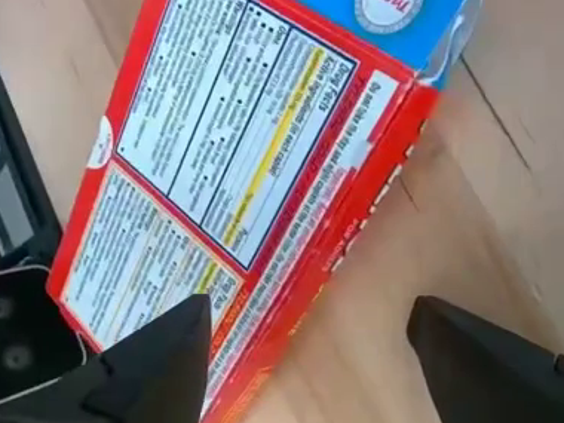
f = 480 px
Question: How much up-down offset separates the box at (239,168) from the TCP's approach line in the tool frame? [cm]
Answer: up: 3.0

Question: Which direction and how far sideways to align the fingertips with the box at (239,168)? [cm]
Answer: left: 2.1

Question: After going 5 centimetres forward, am I still short of the box at (239,168)?
Answer: no

